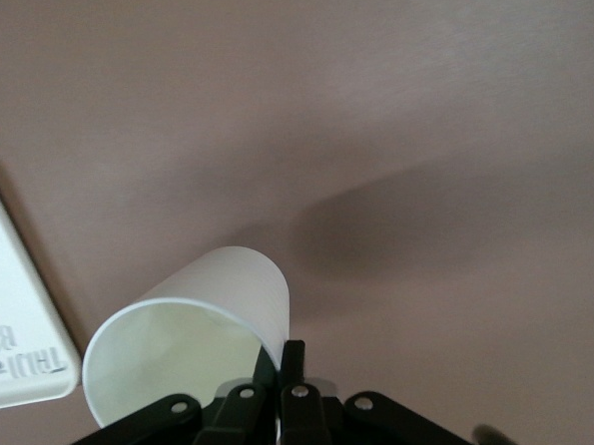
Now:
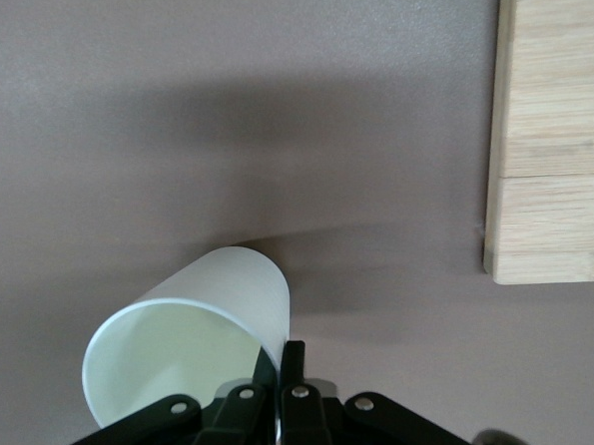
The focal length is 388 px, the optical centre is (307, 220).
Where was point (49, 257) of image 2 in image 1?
[477, 292]
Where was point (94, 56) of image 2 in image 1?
[535, 113]
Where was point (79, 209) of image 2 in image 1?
[510, 243]
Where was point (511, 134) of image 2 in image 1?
out of view
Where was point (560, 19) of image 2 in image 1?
out of view
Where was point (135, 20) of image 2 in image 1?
[575, 76]
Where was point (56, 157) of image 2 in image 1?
[493, 203]
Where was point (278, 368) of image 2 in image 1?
on the gripper
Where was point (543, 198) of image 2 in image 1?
out of view
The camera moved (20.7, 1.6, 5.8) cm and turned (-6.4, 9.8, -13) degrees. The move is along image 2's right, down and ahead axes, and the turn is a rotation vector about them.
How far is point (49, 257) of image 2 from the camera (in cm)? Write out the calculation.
Match in image 1: (477, 292)
Lens distortion: small
Corrected for the turn = (477, 292) rotated by (6.4, -9.8, 13) degrees = (387, 272)
Parallax in x = 387 - 49 = 338 px
Pixels from centre = 387 - 307 = 80 px
Depth = (focal length · move right - pixels from centre · move ahead) / parallax = (388 · 20.7 - 80 · 5.8) / 338 = (8031.6 - 464) / 338 = 7567.6 / 338 = 22.4 cm
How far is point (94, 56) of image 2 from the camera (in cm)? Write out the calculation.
Match in image 1: (535, 113)
Lens distortion: small
Corrected for the turn = (535, 113) rotated by (6.4, -9.8, 13) degrees = (480, 121)
Parallax in x = 480 - 94 = 386 px
Pixels from centre = 480 - 307 = 173 px
Depth = (focal length · move right - pixels from centre · move ahead) / parallax = (388 · 20.7 - 173 · 5.8) / 386 = (8031.6 - 1003.4) / 386 = 7028.2 / 386 = 18.2 cm
